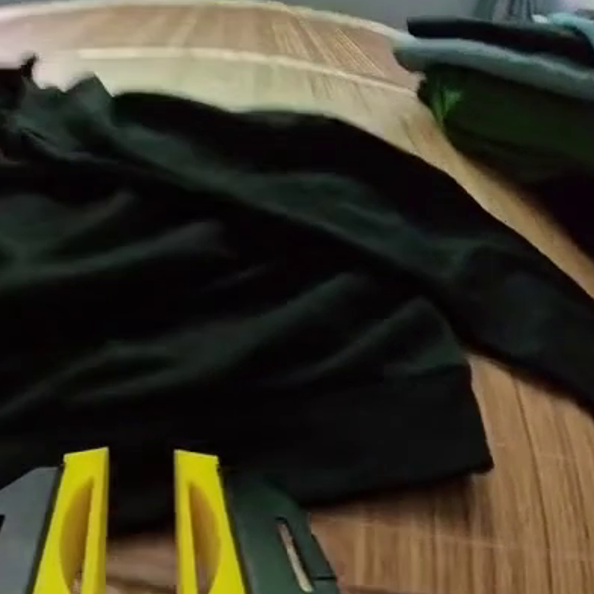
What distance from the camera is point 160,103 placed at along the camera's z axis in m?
0.441

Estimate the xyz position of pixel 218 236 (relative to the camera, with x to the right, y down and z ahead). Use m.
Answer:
(-0.054, -0.044, 0.313)

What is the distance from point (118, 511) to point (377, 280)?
23.3cm

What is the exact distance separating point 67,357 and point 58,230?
0.140 m

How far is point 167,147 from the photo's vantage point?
40.3cm

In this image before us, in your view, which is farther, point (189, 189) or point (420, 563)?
point (189, 189)

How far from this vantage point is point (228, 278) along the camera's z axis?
29.0 centimetres

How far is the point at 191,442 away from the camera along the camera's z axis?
0.194 meters

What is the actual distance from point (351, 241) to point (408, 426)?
144 mm

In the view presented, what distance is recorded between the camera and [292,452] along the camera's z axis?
0.697 feet

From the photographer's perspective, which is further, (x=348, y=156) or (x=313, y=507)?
(x=348, y=156)

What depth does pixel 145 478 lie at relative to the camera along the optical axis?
17.9 cm

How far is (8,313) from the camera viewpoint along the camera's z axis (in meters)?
0.200

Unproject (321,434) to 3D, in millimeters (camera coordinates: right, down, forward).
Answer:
(15, 71, 225)

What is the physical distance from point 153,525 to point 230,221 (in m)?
0.223

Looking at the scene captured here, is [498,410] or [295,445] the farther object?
[498,410]

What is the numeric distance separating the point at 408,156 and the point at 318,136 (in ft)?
0.299

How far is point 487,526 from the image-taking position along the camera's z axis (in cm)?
23.6

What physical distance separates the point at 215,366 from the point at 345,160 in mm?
266

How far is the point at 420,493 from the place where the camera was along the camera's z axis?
0.238 meters

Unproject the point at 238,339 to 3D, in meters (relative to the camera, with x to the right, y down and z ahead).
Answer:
(-0.034, 0.024, 0.249)
